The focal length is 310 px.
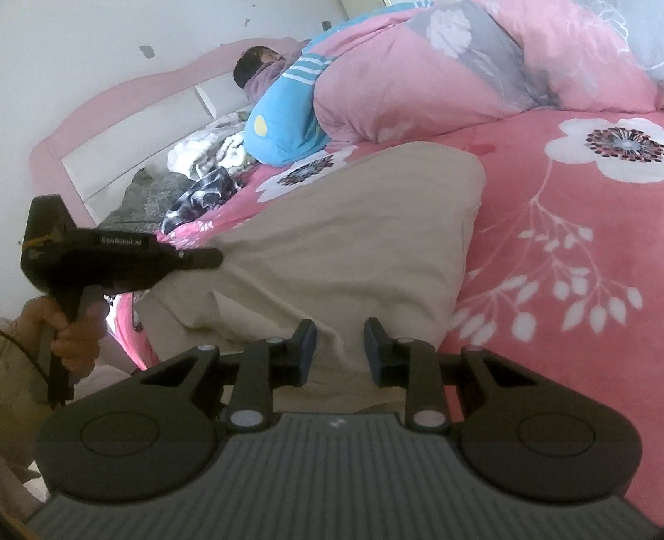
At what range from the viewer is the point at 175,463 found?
4.1cm

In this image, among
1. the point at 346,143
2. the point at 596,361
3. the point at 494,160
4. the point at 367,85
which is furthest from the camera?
the point at 346,143

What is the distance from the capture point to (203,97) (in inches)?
43.84

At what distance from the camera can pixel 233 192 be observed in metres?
0.78

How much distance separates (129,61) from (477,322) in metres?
1.48

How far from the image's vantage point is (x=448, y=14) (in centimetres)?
41.7

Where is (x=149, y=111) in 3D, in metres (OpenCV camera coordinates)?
(-0.738, -0.571, 0.955)

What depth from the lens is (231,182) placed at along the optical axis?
79.1 centimetres

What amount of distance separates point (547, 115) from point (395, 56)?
11.80 inches

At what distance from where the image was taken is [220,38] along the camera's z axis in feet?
3.92

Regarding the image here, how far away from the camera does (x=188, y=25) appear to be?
1056 mm

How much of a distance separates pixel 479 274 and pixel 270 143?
0.67 m

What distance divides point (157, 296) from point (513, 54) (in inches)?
24.42

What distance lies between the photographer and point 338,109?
59.3 cm

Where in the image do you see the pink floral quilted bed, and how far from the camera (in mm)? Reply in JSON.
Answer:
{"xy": [581, 270], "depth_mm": 163}

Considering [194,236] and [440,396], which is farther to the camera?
[194,236]

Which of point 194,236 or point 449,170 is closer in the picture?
point 449,170

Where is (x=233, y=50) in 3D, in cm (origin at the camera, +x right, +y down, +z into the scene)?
(-51.4, -102.5, 122.8)
